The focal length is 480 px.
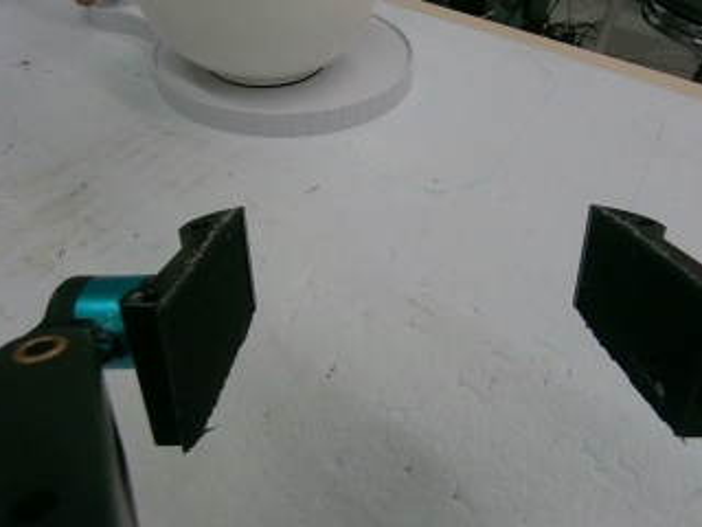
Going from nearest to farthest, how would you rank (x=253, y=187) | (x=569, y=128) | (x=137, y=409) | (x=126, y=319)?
1. (x=126, y=319)
2. (x=137, y=409)
3. (x=253, y=187)
4. (x=569, y=128)

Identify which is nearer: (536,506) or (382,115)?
(536,506)

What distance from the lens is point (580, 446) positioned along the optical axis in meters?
0.15

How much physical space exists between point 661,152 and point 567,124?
0.06 metres

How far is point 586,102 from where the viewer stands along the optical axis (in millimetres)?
298

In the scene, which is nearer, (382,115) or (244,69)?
(244,69)

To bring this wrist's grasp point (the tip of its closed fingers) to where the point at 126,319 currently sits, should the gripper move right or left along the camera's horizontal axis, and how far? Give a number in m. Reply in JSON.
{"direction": "left", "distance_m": 0.050}

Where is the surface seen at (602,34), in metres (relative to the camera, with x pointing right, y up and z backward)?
(0.828, 0.756, -1.517)

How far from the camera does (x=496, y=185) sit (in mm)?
241

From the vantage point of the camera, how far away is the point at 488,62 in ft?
1.09

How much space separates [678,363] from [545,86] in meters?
0.28

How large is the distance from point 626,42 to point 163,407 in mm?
2265

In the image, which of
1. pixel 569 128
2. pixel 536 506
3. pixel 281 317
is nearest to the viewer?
pixel 536 506

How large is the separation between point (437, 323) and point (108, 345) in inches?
5.00

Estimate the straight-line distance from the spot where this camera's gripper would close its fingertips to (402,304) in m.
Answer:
0.08

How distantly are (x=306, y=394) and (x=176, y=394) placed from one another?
0.294 feet

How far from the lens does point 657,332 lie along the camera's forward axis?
0.08 metres

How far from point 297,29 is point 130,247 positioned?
132 mm

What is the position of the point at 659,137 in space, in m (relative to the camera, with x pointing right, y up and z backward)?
(0.183, 0.075, -0.272)

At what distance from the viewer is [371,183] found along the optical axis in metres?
0.24

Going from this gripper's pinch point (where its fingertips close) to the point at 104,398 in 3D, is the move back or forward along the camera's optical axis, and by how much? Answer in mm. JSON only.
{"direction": "back", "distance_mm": 50}

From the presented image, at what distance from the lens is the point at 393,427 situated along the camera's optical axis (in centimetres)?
15.7

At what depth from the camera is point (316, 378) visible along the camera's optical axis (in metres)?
0.17

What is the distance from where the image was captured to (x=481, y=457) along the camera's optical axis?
15.0 cm

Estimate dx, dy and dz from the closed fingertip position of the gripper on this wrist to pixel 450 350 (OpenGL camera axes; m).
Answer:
(0.022, -0.026, -0.064)

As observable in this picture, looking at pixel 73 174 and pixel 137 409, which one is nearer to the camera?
pixel 137 409

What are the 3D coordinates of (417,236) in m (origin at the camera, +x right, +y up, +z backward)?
(0.031, 0.012, -0.216)
